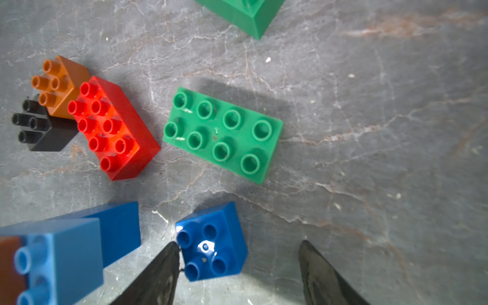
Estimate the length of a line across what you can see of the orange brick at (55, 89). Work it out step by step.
Actual span ≈ 4.0 cm
Opposite edges: (48, 110), (68, 59)
Span in pixels = √((68 − 48)² + (110 − 59)²) = 55 px
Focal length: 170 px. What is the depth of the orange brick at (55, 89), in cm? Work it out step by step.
Distance from the camera = focal length × actual span ÷ span in pixels = 170 × 4.0 ÷ 55 = 12.4 cm
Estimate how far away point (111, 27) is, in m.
0.141
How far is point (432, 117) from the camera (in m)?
0.083
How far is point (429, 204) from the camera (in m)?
0.082
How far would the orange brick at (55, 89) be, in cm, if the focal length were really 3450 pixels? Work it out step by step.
Distance from the camera = focal length × actual span ÷ span in pixels = 3450 × 4.0 ÷ 55 = 250.9 cm
